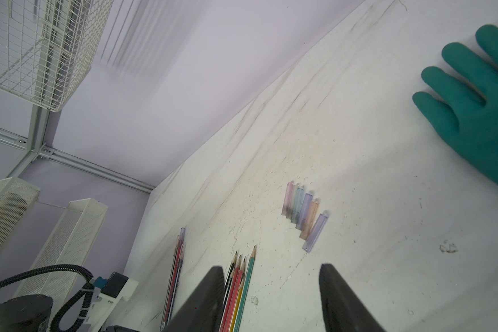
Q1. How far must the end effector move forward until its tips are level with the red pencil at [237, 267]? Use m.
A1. Around 0.141 meters forward.

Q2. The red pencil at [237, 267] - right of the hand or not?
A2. nope

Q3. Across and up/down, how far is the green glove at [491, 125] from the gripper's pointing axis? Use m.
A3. The in-plane displacement from the gripper axis to the green glove at [491, 125] amounts to 0.176 meters right and 0.047 meters up.

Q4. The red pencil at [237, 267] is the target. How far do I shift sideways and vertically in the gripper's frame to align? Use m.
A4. The alignment correction needed for the red pencil at [237, 267] in gripper coordinates is 0.052 meters left and 0.181 meters down.

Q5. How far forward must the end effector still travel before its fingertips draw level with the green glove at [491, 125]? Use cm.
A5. Approx. 8.8 centimeters.

